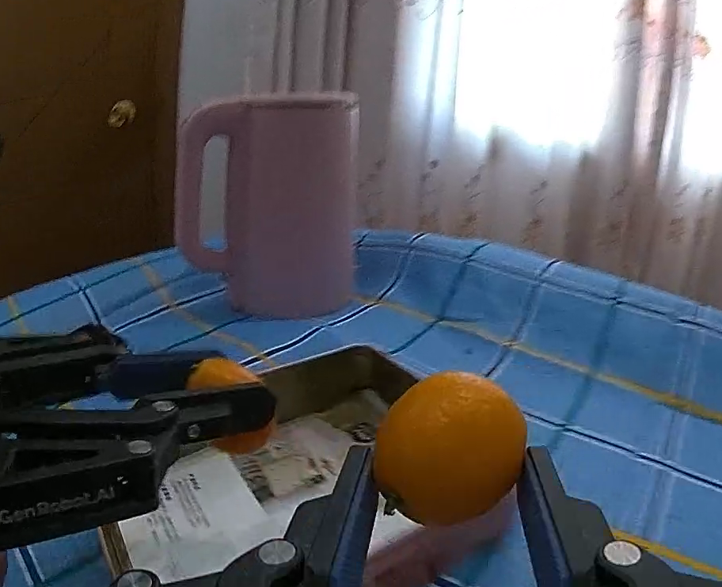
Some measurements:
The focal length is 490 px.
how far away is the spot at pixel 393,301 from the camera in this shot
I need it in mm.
~501 mm
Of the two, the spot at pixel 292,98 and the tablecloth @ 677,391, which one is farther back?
the spot at pixel 292,98
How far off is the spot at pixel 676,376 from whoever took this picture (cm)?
~32.9 cm
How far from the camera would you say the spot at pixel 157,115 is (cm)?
~99.8 cm
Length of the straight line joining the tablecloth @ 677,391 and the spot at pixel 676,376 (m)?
~0.014 m
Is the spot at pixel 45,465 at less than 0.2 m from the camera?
yes
